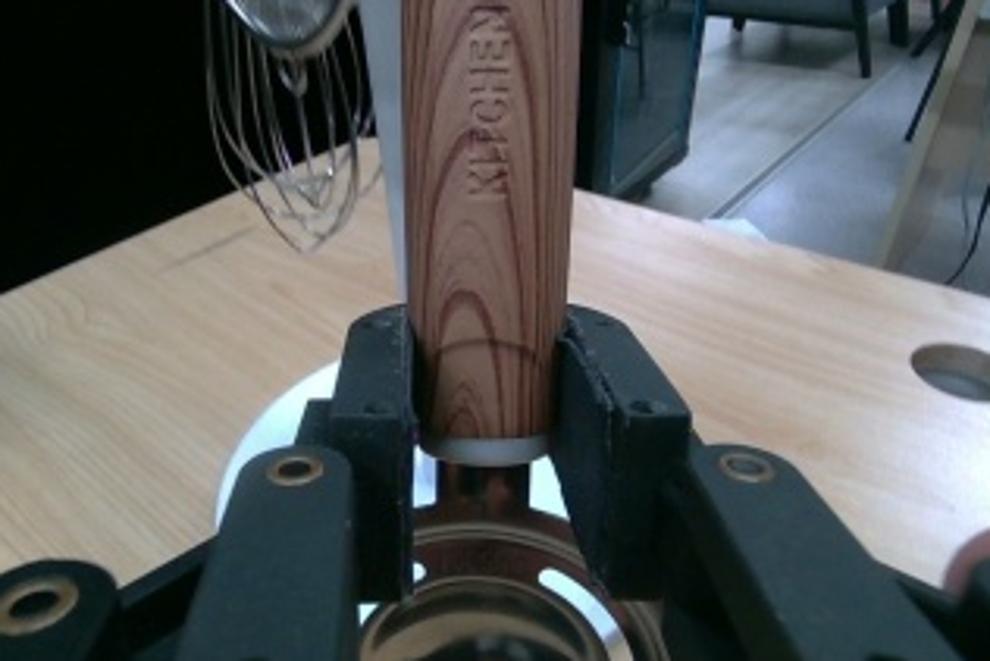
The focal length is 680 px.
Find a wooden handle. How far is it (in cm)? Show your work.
Pixel: (490, 170)
Edge pixels: (404, 215), (567, 218)
Span in the image = sqrt((567 - 404)**2 + (218 - 215)**2) = 163 px
Physical span ~ 2.3 cm
Distance = focal length * physical span / span in the image = 680 * 2.3 / 163 = 9.6 cm
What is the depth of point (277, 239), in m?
0.535
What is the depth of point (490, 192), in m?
0.091
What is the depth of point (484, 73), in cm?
8.8
